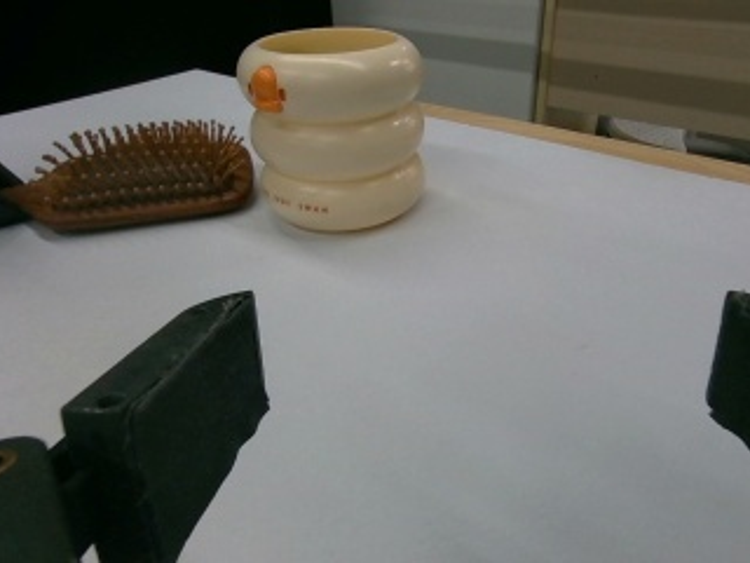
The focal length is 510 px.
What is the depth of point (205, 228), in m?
0.313
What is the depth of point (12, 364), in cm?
21.7
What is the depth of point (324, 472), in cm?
17.4
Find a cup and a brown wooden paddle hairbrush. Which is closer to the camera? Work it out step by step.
Cup: at (329, 78), depth ≈ 25.0 cm
Brown wooden paddle hairbrush: at (155, 172), depth ≈ 32.3 cm
Comparison: 25.0 < 32.3
Closer to the camera: cup
